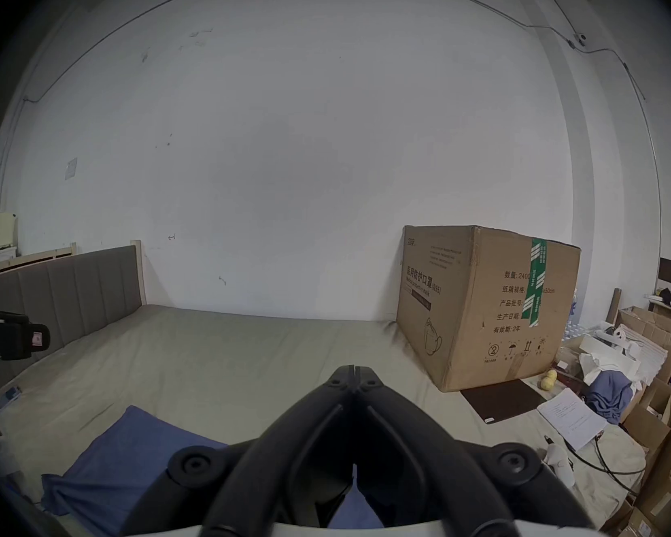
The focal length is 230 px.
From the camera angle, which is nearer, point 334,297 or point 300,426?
point 300,426

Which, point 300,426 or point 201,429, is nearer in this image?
point 300,426

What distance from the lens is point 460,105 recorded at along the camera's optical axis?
38.56 inches

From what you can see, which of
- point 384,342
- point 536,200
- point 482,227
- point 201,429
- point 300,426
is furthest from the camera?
point 536,200

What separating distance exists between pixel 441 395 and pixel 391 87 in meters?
1.414

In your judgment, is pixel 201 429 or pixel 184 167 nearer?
pixel 201 429

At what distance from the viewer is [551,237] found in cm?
112.1

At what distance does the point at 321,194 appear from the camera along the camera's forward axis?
42.22 inches

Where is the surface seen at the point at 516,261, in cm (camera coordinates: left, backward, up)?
(-50.3, -51.0, 2.2)

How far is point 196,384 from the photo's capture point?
54.1 centimetres

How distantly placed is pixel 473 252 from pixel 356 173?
2.401ft

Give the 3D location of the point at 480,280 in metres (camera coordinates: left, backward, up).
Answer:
(-0.375, -0.520, -0.031)

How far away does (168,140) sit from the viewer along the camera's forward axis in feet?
3.222

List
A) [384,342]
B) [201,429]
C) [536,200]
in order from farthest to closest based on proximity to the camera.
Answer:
[536,200] > [384,342] > [201,429]

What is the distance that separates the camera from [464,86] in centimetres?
95.2

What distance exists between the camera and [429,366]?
27.34 inches

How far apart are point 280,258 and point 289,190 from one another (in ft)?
1.104

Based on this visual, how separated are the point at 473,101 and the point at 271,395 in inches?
67.76

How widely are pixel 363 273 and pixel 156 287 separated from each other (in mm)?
1218

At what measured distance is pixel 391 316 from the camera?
1184 millimetres

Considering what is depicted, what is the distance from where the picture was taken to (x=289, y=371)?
2.216 feet

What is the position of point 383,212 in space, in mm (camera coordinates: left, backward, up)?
(-233, -1093, 276)

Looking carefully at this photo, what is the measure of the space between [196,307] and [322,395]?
133.5cm
